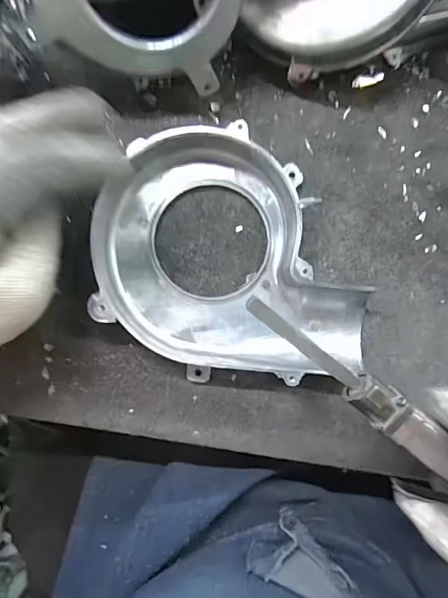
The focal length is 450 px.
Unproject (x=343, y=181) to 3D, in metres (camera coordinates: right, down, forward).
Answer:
(0.088, -0.086, 0.333)

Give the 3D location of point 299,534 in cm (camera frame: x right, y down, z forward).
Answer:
(6.0, 18.7, 35.4)

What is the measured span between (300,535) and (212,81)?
1.119ft

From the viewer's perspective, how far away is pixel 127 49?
0.281 meters

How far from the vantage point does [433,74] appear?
0.335 metres

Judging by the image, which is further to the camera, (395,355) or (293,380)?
(395,355)

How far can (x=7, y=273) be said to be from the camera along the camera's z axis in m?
0.233

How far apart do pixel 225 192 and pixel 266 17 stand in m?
0.112

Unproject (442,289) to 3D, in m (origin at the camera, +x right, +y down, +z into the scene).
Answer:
(0.164, -0.007, 0.336)

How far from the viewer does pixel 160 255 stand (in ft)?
1.070

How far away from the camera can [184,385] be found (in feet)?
1.072

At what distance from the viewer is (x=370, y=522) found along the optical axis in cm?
38.5

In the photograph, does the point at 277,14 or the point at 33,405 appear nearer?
the point at 277,14

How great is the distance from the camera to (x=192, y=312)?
12.89 inches

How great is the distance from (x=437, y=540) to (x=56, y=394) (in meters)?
0.270

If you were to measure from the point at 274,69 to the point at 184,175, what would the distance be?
0.101 metres

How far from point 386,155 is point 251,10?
0.440 feet

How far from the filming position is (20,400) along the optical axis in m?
0.324

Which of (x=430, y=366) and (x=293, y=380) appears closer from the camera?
(x=293, y=380)

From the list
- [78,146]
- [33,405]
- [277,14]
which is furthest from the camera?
[33,405]

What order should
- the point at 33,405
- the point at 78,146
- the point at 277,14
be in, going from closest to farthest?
the point at 78,146 → the point at 277,14 → the point at 33,405

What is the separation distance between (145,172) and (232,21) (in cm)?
10.8

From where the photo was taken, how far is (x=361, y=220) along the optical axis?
333mm
